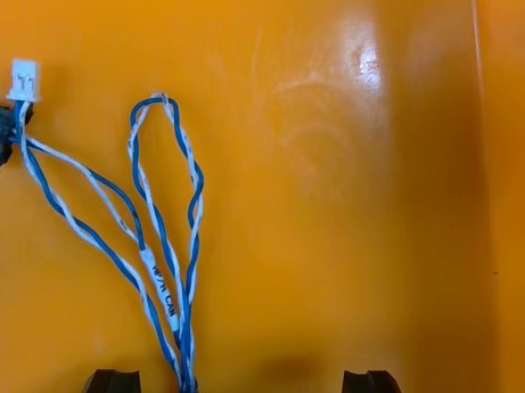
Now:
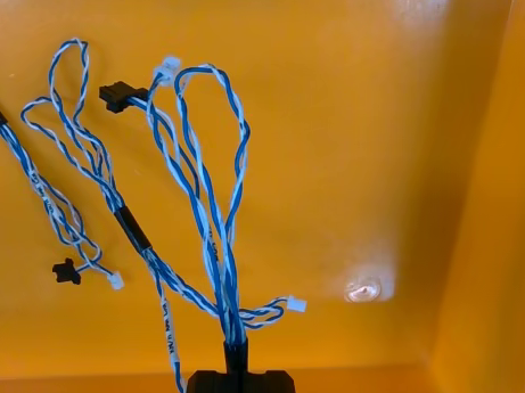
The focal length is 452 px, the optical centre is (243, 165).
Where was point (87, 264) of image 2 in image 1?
out of view
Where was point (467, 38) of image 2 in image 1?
[438, 237]
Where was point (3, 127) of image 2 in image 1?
out of view
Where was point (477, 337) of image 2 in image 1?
out of view
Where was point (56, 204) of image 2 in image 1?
out of view
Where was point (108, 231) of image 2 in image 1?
out of view
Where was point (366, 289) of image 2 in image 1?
out of view
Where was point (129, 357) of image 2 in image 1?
out of view
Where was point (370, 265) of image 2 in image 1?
out of view
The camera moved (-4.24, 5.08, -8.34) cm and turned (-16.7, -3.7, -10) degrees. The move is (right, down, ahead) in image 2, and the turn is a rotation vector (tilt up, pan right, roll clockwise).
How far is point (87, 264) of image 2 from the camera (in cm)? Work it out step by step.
Same point in image 1: out of view, so can't triangulate
Depth by eye: about 22.0 cm
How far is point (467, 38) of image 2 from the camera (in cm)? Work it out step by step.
Same point in image 1: (438, 237)
Lens distortion: small
Corrected for the turn = (438, 237) rotated by (16.7, 3.7, 10) degrees = (466, 141)
Shift in y = 141 - 38 = 103 px
Pixels from centre = 141 - 165 = -24 px
Depth = (focal length * move down - pixels from centre * move ahead) / shift = (452 * 5.08 - (-24) * (-8.34)) / 103 = (2296.16 - 200.16) / 103 = 2096 / 103 = 20.3 cm
